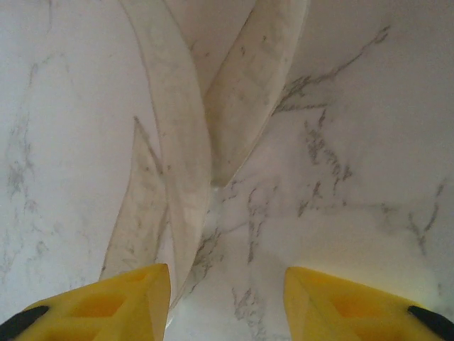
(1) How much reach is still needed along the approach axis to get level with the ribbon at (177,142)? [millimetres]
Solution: 31 millimetres
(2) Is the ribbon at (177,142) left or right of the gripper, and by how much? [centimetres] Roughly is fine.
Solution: 2 centimetres left
